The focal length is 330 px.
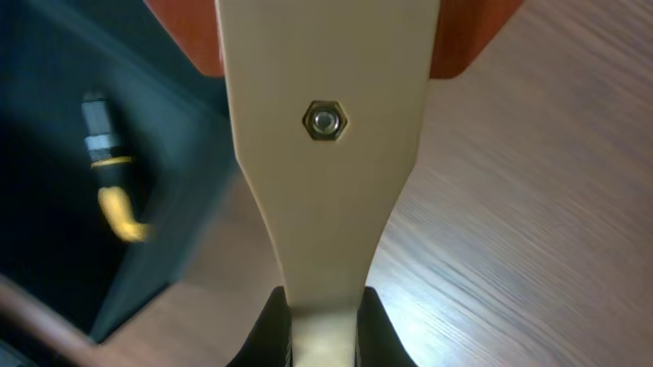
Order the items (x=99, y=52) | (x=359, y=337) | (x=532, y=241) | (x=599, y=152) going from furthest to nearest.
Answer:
(x=99, y=52) > (x=532, y=241) > (x=599, y=152) > (x=359, y=337)

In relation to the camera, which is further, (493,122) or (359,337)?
(493,122)

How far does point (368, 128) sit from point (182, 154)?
0.750 ft

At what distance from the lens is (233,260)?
10.94 inches

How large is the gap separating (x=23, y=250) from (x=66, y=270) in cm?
3.2

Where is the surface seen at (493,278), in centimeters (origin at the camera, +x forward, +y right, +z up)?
(23.5, 12.2, -6.9)

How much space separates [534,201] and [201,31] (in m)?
0.227

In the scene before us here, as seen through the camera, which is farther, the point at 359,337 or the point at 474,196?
the point at 474,196

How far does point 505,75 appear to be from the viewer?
20.0 cm

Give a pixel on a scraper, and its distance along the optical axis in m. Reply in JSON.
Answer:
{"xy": [325, 204], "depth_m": 0.067}

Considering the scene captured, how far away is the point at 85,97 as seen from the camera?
0.261m

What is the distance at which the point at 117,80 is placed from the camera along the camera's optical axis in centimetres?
25.2

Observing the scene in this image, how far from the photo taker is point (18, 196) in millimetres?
269

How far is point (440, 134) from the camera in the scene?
0.712ft

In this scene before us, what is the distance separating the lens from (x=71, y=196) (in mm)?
290

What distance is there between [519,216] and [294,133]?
0.213m

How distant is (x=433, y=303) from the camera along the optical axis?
25.0cm

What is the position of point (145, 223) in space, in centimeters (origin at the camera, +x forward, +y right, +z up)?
(24.1, -13.0, -3.0)
